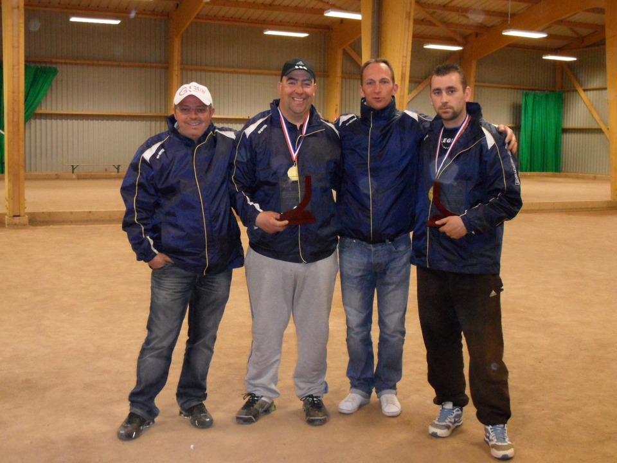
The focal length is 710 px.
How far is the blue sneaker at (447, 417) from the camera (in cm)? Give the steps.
Opposite edges: (451, 402), (432, 436)
True span across the view ≈ 18.9 cm
Span in the image = √((451 - 432)² + (436 - 402)²) = 39 px
Depth = focal length · true span / span in the image = 710 · 18.9 / 39 = 344.1 cm
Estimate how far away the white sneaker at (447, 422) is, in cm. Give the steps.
Opposite edges: (456, 406), (438, 437)
True span across the view ≈ 17.7 cm
Span in the image = √((456 - 438)² + (437 - 406)²) = 36 px
Depth = focal length · true span / span in the image = 710 · 17.7 / 36 = 349.1 cm
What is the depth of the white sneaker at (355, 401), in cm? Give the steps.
Opposite edges: (339, 412), (363, 396)
True span across the view ≈ 15.3 cm
Span in the image = √((363 - 339)² + (412 - 396)²) = 29 px
Depth = focal length · true span / span in the image = 710 · 15.3 / 29 = 374.6 cm
